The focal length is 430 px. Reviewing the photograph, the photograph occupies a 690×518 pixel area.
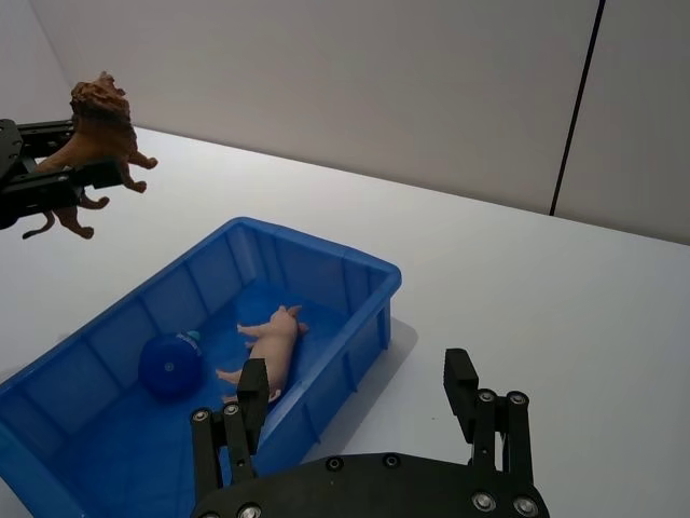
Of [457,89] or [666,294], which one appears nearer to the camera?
[666,294]

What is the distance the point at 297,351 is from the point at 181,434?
106 millimetres

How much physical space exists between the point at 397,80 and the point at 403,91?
0.014 metres

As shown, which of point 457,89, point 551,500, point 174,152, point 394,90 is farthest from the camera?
point 174,152

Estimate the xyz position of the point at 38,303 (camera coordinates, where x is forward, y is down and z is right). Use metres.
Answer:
(0.452, 0.047, -0.327)

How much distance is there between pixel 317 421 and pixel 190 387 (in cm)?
11.7

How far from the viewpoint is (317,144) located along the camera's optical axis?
0.610 m

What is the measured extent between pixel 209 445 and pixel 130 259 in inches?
16.40

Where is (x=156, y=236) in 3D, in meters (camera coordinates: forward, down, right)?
(0.524, -0.028, -0.230)

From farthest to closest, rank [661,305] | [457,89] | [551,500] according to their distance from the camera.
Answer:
[457,89] → [661,305] → [551,500]

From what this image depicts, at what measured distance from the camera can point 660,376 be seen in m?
0.307

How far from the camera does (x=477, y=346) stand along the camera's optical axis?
345 millimetres

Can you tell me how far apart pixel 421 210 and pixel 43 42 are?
0.813 meters

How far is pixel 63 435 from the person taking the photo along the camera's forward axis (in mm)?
303

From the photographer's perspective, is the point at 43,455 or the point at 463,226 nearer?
the point at 43,455

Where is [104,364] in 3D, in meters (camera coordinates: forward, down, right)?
(0.318, 0.079, -0.180)

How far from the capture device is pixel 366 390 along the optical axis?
1.061ft

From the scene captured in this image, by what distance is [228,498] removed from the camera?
0.105 m

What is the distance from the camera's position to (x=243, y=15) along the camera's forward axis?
0.555 m

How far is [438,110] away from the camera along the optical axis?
48.5 cm

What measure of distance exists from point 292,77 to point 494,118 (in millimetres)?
274

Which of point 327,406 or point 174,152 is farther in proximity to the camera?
point 174,152

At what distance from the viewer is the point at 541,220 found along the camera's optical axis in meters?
0.464
